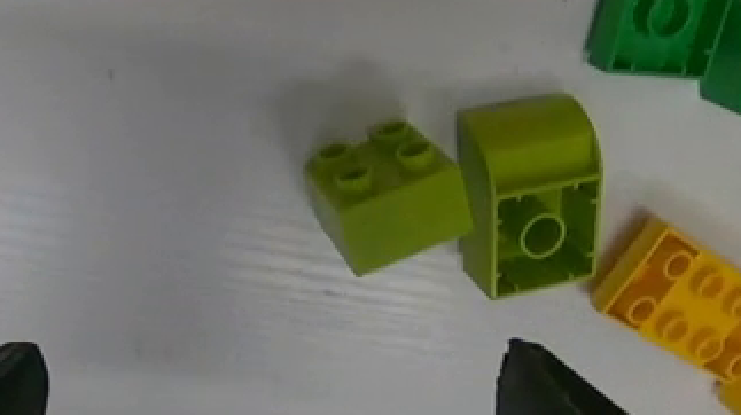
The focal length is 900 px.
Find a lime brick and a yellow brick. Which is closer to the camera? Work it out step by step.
Lime brick: at (391, 200), depth ≈ 21.3 cm
Yellow brick: at (687, 299), depth ≈ 26.7 cm
Compare the depths: 21.3 < 26.7
Answer: lime brick
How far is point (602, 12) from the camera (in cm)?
23.4
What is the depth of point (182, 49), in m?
0.216
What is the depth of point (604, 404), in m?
0.112
